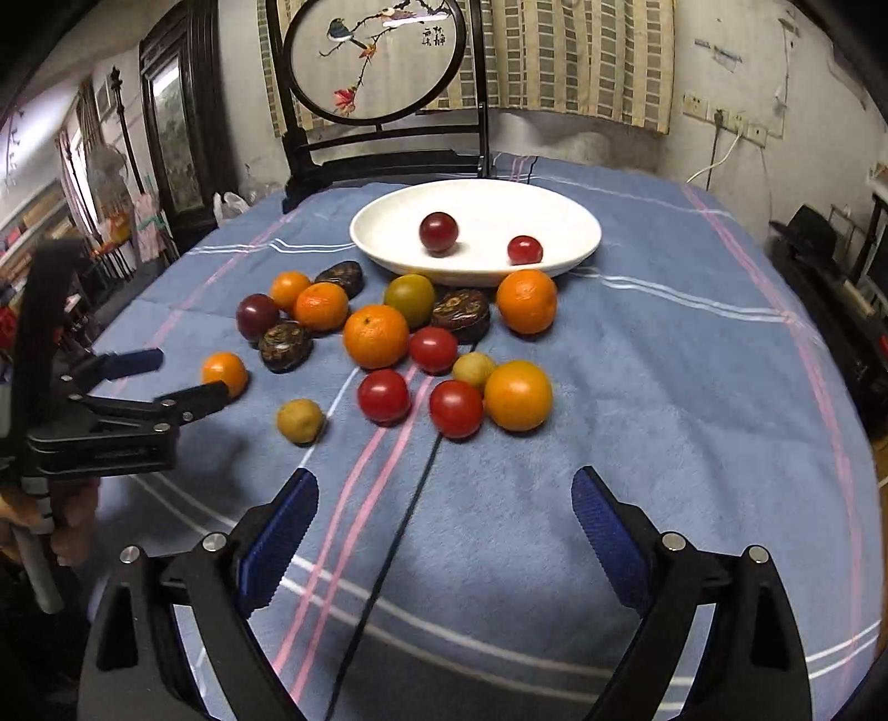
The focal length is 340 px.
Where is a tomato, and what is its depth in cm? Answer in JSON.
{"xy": [454, 404], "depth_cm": 17.6}
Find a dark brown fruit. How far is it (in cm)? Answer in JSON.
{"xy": [284, 346], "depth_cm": 22.8}
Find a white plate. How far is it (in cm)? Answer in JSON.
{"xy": [492, 211], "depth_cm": 38.7}
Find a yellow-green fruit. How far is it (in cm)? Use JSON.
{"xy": [300, 419], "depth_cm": 17.9}
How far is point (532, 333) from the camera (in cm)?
23.2
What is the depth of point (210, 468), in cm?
17.9
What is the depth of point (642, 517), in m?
0.076
